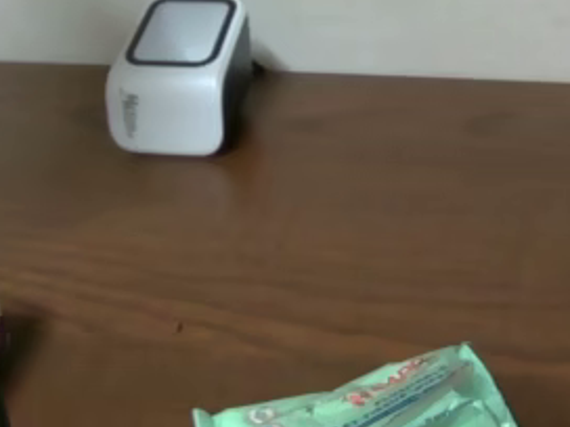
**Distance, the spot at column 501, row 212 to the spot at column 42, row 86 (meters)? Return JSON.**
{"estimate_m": 0.434}

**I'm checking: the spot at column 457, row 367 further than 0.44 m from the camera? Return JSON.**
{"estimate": false}

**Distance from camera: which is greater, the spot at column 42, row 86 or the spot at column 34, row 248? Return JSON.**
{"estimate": "spot at column 42, row 86"}

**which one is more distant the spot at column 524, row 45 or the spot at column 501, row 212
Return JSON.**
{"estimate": "spot at column 524, row 45"}

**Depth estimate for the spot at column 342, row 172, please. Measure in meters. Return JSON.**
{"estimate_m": 0.472}

